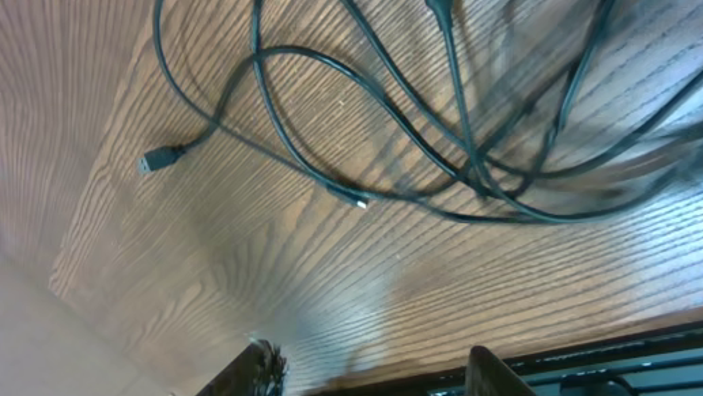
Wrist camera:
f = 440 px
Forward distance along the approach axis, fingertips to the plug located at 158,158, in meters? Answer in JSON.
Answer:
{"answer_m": 0.285}
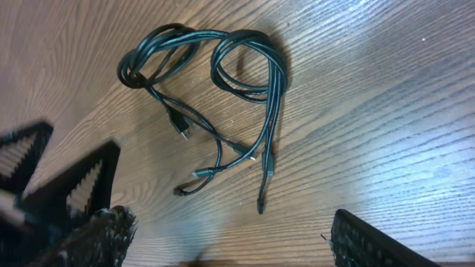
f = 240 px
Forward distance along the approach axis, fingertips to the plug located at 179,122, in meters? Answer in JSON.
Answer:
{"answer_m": 0.232}
